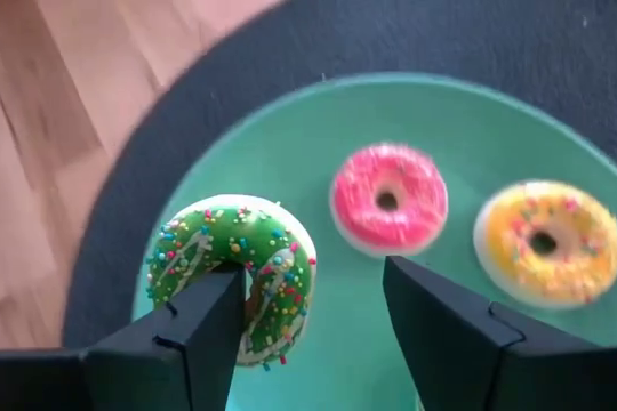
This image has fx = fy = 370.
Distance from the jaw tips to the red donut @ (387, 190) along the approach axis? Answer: Roughly 6.0 centimetres.
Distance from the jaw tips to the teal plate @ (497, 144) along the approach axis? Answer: Roughly 7.4 centimetres.
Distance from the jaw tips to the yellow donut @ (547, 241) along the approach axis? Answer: Roughly 4.3 centimetres.
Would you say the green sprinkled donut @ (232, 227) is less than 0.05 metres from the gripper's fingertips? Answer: Yes.
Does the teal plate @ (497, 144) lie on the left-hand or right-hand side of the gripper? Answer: Right.
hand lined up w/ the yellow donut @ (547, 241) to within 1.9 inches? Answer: No.
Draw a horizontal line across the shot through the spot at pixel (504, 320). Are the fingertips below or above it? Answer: Above.
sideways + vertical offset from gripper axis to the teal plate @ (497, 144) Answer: 8.6 centimetres to the right, 2.3 centimetres up.
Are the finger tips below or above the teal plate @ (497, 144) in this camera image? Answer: Below.
